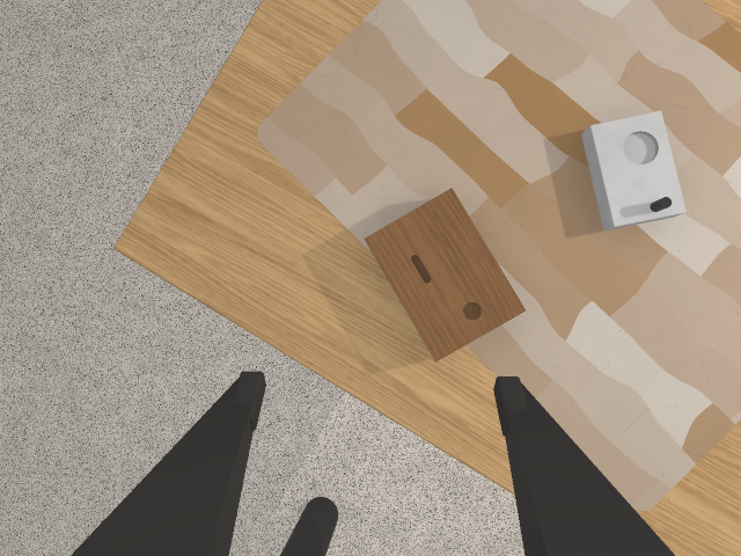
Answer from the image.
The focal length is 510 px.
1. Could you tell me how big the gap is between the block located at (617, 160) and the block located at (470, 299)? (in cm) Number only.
11.4
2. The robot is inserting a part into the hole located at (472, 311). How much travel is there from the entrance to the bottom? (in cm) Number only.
0.9
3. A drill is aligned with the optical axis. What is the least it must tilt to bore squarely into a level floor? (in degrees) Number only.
6
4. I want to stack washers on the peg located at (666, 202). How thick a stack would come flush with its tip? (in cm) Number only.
1.9
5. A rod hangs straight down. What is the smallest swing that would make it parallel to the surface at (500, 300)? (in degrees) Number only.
90
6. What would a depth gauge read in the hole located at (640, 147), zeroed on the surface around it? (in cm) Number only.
0.6
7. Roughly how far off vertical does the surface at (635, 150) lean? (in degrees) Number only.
90
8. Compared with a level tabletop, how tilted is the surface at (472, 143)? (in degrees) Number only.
0
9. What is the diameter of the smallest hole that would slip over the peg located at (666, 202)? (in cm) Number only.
1.0
